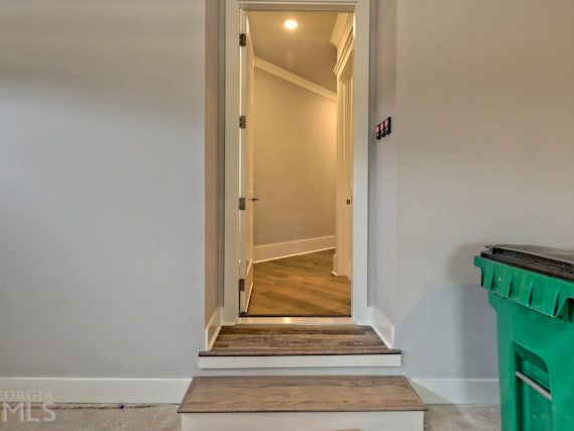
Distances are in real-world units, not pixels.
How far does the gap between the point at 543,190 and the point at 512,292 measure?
831 mm

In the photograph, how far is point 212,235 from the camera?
1896 millimetres

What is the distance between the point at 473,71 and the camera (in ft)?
5.58

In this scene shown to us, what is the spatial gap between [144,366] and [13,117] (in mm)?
1464

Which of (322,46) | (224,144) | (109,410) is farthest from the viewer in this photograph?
(322,46)

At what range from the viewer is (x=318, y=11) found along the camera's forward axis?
6.99 feet

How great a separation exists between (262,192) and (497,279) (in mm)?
3403

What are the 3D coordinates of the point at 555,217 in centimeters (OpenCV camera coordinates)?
(139, 1, 170)

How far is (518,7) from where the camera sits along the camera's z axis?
5.55 ft

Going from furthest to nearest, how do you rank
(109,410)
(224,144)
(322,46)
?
1. (322,46)
2. (224,144)
3. (109,410)

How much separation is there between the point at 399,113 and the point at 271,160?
2971 millimetres

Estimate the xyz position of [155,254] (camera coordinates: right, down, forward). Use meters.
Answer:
(-0.68, 0.20, 1.72)

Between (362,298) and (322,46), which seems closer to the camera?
(362,298)

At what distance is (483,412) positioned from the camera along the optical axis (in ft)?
5.39

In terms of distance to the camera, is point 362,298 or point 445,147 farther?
point 362,298

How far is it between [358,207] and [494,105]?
2.94 feet

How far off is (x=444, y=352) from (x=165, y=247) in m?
1.55

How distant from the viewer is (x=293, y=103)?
484 cm

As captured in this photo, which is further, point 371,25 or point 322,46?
point 322,46

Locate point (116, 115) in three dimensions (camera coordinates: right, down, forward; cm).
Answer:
(-89, -52, 172)

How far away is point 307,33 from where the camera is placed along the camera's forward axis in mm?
3409

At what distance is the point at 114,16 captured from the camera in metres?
1.72

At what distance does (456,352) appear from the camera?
171cm
